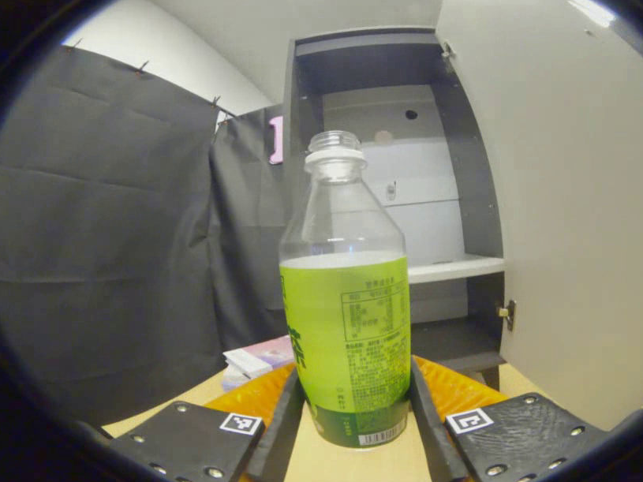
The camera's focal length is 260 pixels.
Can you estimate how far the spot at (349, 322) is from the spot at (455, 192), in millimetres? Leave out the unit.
271
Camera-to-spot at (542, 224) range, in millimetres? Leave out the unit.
107
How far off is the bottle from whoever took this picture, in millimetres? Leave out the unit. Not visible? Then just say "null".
82
